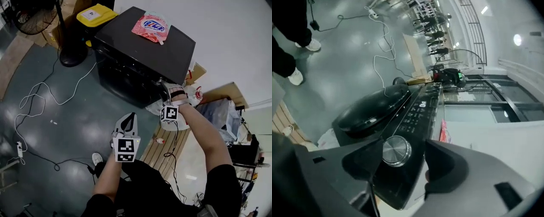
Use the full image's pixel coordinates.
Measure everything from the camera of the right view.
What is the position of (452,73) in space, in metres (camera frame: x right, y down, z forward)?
(0.651, -0.495, 0.885)

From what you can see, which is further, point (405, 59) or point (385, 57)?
point (405, 59)

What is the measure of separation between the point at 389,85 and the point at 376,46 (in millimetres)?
692

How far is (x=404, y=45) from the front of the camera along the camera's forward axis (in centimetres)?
147.8

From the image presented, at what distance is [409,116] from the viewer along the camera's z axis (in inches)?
9.20

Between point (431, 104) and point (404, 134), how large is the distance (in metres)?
0.145

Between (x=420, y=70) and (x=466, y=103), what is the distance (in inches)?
68.27

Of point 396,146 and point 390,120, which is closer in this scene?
point 396,146

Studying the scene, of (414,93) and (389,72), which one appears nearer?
(414,93)

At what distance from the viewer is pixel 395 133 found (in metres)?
0.189

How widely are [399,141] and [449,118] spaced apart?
1656mm

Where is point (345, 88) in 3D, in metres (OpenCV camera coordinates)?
(-0.665, -0.209, 0.598)

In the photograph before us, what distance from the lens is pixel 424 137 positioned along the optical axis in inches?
6.24

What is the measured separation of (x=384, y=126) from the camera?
0.225 meters

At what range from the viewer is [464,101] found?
163.0 cm

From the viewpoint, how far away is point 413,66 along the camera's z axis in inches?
72.42

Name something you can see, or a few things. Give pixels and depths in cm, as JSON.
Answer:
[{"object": "silver dial", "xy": [395, 151], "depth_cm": 13.4}]

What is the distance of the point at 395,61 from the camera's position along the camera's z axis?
1.254 meters
